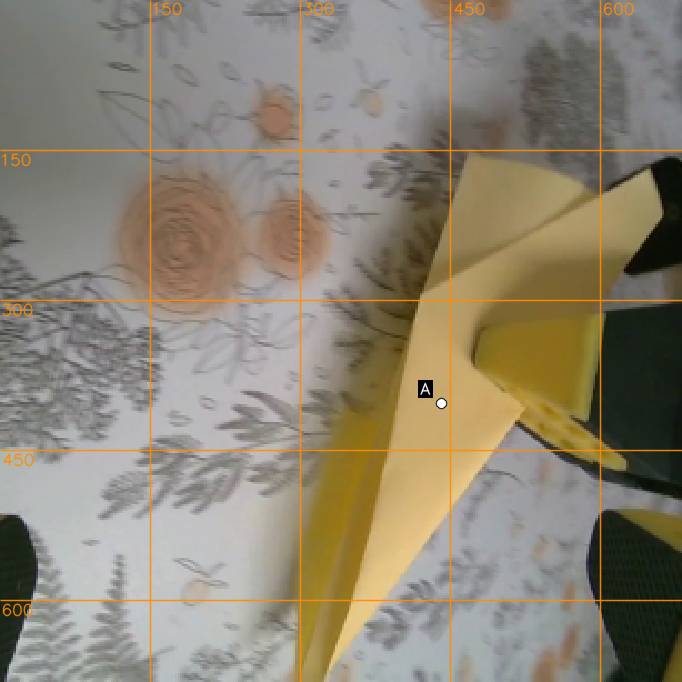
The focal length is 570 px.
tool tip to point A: 10.7 centimetres
